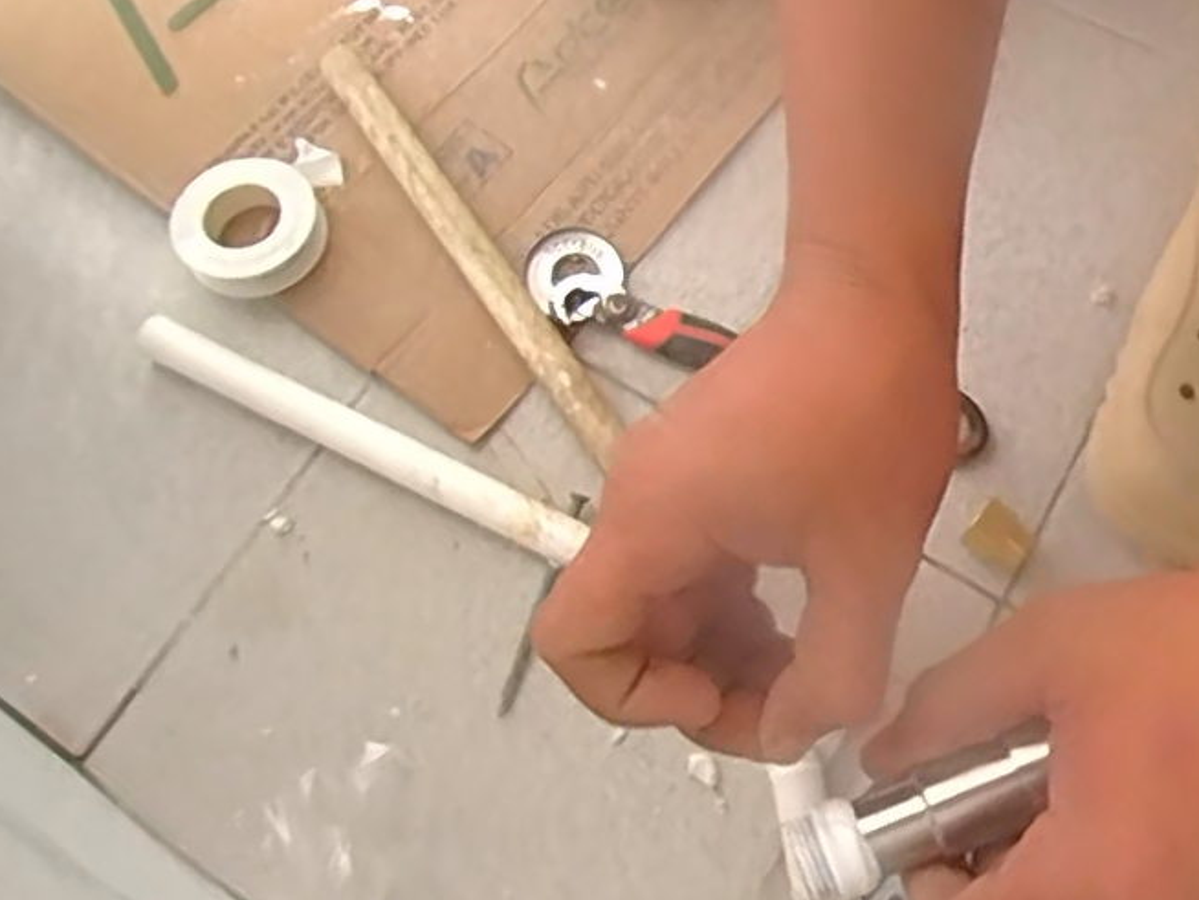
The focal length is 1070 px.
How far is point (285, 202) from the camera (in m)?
0.511
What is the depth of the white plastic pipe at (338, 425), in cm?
49.1
